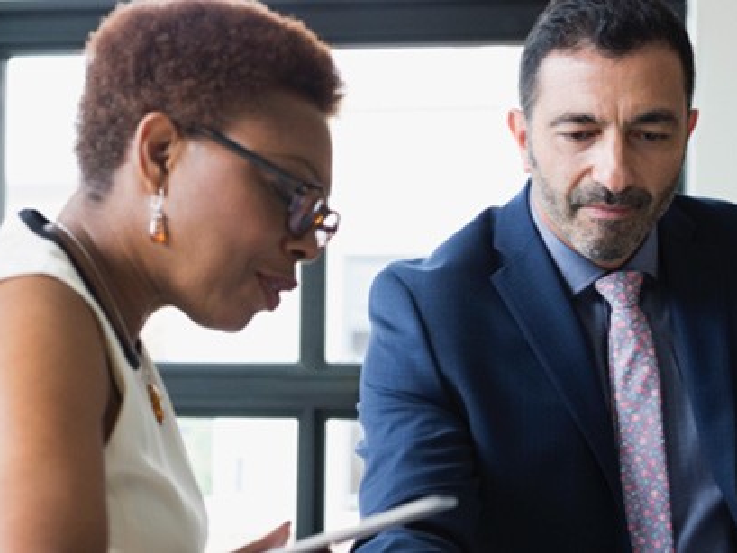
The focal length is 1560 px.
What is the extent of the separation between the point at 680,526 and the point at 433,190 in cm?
122

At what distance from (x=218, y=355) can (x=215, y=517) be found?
368 mm

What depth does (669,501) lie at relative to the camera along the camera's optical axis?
6.26 ft

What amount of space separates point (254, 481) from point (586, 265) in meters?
1.25

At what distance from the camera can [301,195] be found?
1305mm

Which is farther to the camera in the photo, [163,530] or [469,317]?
[469,317]

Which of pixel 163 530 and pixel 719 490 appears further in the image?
pixel 719 490

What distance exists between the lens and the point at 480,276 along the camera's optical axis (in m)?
2.01

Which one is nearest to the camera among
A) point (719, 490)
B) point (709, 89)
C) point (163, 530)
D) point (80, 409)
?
point (80, 409)

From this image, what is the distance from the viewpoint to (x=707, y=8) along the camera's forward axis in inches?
108

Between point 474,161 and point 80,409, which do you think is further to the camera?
point 474,161

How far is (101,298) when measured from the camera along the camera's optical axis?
123 cm

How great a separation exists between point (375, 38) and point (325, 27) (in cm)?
10

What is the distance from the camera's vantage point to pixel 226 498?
123 inches

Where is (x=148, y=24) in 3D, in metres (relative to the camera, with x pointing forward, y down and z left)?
(1.27, -0.21, 0.18)

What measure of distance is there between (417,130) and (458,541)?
134 centimetres

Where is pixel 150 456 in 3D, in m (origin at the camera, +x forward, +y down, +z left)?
(1.22, 0.14, 0.17)

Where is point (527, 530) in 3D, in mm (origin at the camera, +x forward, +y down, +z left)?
(1915, 312, -195)

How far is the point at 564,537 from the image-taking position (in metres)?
1.91

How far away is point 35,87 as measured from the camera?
3108mm

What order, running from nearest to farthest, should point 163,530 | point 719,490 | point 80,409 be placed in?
1. point 80,409
2. point 163,530
3. point 719,490

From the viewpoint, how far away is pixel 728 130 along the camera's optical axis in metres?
2.73

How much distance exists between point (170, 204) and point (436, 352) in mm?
740
